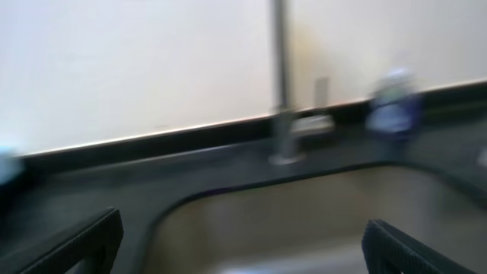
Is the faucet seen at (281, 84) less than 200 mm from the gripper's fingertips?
no
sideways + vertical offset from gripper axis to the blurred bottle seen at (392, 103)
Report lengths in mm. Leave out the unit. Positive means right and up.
+257, -75
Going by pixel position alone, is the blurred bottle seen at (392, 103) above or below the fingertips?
above
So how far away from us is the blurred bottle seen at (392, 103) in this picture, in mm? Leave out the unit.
437
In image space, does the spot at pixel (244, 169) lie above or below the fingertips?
above
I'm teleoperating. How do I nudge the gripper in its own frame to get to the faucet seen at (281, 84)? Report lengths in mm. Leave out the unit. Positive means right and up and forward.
+54, -31, +312
